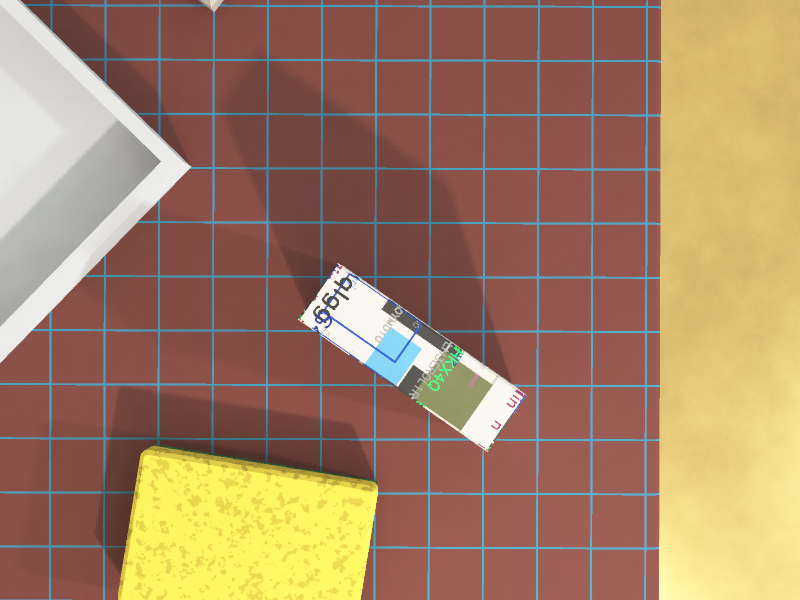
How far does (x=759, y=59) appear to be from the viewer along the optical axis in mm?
1294

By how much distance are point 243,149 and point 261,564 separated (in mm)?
183

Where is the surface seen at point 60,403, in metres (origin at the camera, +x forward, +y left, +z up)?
(0.645, 0.151, -0.046)

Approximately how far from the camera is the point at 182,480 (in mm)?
619

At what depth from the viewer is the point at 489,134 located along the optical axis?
0.644m

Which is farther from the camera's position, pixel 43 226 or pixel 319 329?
pixel 43 226

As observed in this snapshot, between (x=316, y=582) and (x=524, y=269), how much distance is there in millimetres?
165

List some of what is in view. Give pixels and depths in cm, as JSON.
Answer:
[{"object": "sponge", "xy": [244, 530], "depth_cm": 61.9}]

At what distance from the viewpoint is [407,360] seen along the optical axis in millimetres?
570

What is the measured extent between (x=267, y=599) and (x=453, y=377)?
13.4cm

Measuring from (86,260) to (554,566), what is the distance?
246 millimetres

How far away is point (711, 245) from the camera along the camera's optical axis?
129.4 cm

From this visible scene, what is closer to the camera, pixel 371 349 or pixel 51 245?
pixel 371 349

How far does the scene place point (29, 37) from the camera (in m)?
0.641

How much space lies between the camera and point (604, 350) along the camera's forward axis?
25.38 inches

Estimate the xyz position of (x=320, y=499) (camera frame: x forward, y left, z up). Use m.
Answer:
(0.619, 0.034, -0.085)

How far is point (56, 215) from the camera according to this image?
0.642 m
